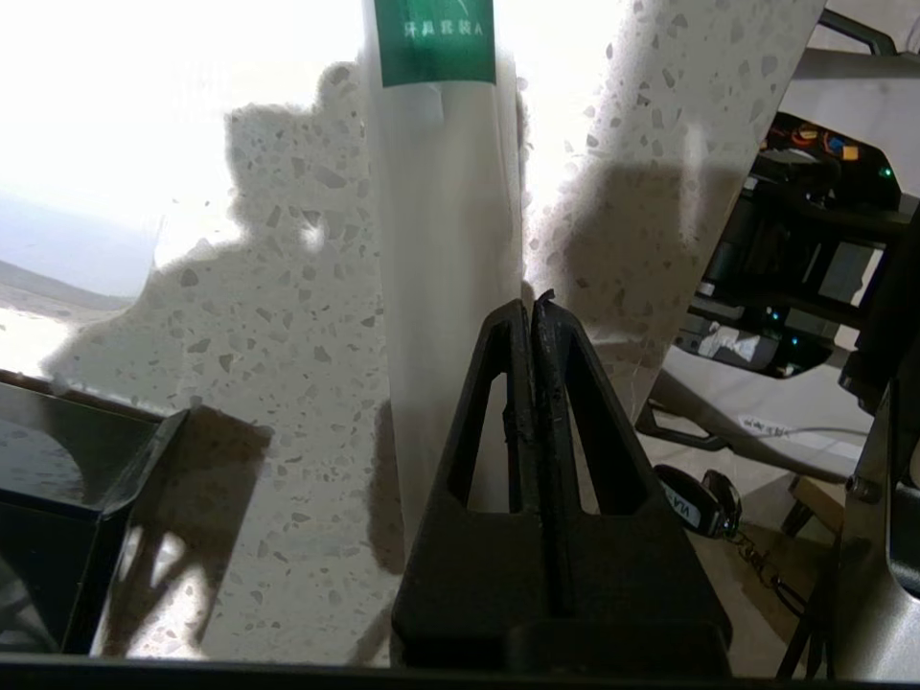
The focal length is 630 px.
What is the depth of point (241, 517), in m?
0.162
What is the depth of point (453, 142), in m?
0.128
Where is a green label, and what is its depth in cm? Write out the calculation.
Position in the image: (438, 46)
Edges: (379, 43), (494, 40)
Size in the image = √((494 - 379)² + (43 - 40)²) = 115 px
Real size ≈ 2.3 cm
Distance from the camera = focal length × real size / size in the image = 630 × 2.3 / 115 = 12.6 cm
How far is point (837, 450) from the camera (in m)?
0.864
